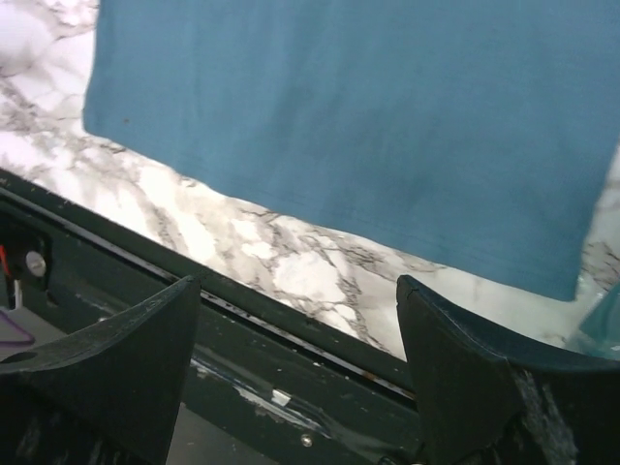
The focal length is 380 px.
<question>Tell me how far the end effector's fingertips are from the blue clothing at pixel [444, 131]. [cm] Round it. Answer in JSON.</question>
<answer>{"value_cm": 13}</answer>
